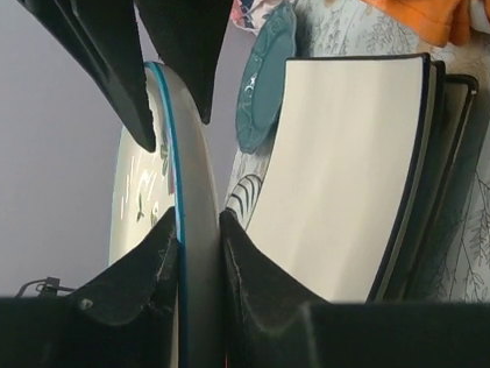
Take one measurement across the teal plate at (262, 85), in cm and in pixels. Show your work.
Real span ≈ 20.3 cm
Edges: (244, 153), (286, 0)
Span in pixels = √((286 - 244)² + (153 - 0)²) = 159 px
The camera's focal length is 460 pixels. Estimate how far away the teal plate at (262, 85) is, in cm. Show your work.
Depth = focal length × real span / span in pixels = 460 × 20.3 / 159 = 58.7 cm
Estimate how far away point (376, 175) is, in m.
0.286
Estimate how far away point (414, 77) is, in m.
0.252
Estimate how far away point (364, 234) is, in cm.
28.6
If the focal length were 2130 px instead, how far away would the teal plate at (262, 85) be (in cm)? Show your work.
Depth = focal length × real span / span in pixels = 2130 × 20.3 / 159 = 271.9 cm
